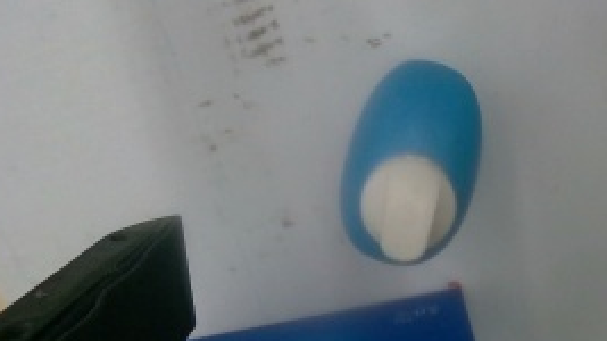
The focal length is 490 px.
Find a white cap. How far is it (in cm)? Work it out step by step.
Position in the image: (408, 201)
Edge pixels: (379, 166), (436, 243)
Size in pixels = sqrt((436 - 379)^2 + (243 - 166)^2) = 96 px
True size: about 3.3 cm
Distance from the camera = focal length * true size / size in pixels = 490 * 3.3 / 96 = 16.8 cm
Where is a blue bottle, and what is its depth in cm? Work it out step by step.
Position in the image: (414, 146)
Edge pixels: (352, 147), (473, 178)
Size in pixels = sqrt((473 - 352)^2 + (178 - 147)^2) = 125 px
True size: about 4.9 cm
Distance from the camera = focal length * true size / size in pixels = 490 * 4.9 / 125 = 19.2 cm
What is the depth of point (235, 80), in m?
0.343
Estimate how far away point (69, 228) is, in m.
0.377
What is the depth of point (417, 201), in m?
0.162
